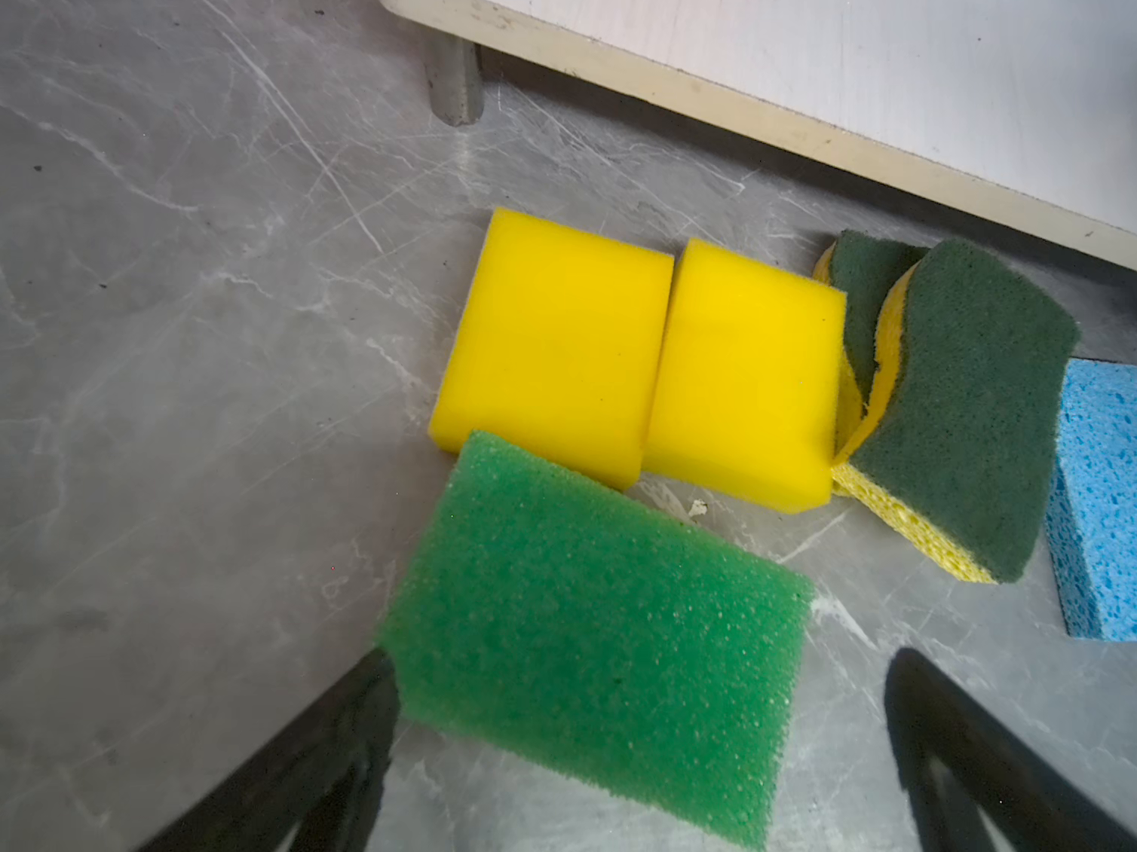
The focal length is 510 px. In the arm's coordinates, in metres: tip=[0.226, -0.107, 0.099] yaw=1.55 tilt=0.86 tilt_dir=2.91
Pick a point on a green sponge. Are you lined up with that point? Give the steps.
Green sponge: at (596, 621)
Spot straight below the gripper: (597, 658)
Gap right in the image ≈ 0.000 m
Gap up in the image ≈ 0.009 m
Image right, in the arm's axes = (cos(yaw), sin(yaw)) = (cos(1.55), sin(1.55)) = (0.021, 1.000)
Image up, in the arm's axes = (-sin(yaw), cos(yaw)) = (-1.000, 0.021)
Move = gap right × image right + gap up × image up = 0.000 × (0.021, 1.000) + 0.009 × (-1.000, 0.021) = (-0.009, 0.000) m
New position = tip + move = (0.226, -0.107) + (-0.009, 0.000) = (0.217, -0.107) m
Length of the move = √((-0.009)² + 0.000²) = 0.009 m
Lined up (within 0.02 m)? 0.009 < 0.02, so yes
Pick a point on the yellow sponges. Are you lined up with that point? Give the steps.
Yellow sponges: at (557, 355)
Spot straight below the gripper: (597, 658)
Gap right in the image ≈ -0.015 m
Gap up in the image ≈ 0.089 m
Image right, in the arm's axes = (cos(yaw), sin(yaw)) = (cos(1.55), sin(1.55)) = (0.021, 1.000)
Image up, in the arm's axes = (-sin(yaw), cos(yaw)) = (-1.000, 0.021)
Move = gap right × image right + gap up × image up = -0.015 × (0.021, 1.000) + 0.089 × (-1.000, 0.021) = (-0.089, -0.013) m
New position = tip + move = (0.226, -0.107) + (-0.089, -0.013) = (0.137, -0.120) m
Length of the move = √((-0.089)² + (-0.013)²) = 0.090 m
Lined up (within 0.02 m)? 0.090 ≥ 0.02, so no
